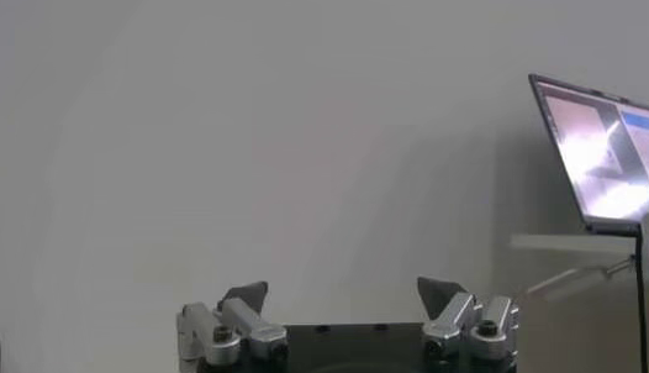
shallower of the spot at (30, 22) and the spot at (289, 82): the spot at (30, 22)
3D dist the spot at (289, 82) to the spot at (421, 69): 22.6 cm
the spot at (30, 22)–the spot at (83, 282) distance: 29.2 cm
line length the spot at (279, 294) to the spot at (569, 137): 47.2 cm
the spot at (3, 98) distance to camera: 45.2 cm
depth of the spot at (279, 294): 54.8 cm
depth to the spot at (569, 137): 58.7 cm
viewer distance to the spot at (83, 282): 46.6 cm
